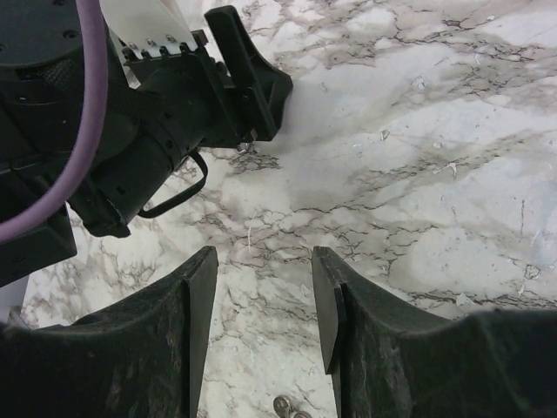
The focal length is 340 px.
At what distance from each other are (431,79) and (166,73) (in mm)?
194

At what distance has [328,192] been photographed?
0.970 feet

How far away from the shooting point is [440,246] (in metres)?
0.24

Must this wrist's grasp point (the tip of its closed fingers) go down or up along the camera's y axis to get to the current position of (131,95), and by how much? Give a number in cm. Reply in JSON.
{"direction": "up", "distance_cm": 7.8}

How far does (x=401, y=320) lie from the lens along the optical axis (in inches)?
2.74

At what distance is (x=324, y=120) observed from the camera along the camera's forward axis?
0.31 m

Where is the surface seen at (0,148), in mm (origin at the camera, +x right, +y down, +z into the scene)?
(-130, -29, 157)

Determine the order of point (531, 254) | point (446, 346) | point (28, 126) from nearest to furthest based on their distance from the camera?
point (446, 346) < point (28, 126) < point (531, 254)

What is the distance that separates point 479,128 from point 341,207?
0.11 meters

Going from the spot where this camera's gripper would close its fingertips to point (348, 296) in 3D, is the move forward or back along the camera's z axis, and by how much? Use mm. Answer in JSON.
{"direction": "back", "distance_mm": 60}

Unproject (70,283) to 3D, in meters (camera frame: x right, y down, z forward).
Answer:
(-0.344, 0.120, 0.558)

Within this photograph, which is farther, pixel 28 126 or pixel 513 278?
pixel 513 278

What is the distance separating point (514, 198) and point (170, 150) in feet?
0.73

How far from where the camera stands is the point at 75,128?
157mm

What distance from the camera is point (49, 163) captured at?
0.554 ft

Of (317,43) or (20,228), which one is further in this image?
(317,43)

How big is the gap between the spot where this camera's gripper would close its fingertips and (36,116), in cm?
11.7

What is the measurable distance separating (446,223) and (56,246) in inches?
9.71

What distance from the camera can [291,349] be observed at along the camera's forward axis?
0.975 feet

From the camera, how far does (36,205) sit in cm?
16.3

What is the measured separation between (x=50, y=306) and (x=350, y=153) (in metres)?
0.60

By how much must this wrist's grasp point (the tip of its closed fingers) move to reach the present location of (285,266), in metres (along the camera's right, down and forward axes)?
(0.011, 0.032, 0.163)

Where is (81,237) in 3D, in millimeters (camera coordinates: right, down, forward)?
(-326, 44, 557)

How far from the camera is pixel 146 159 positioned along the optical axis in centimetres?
21.0

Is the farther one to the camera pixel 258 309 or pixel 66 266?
pixel 66 266

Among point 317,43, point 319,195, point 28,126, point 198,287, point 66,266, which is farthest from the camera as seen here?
point 66,266

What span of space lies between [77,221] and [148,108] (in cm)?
46.4
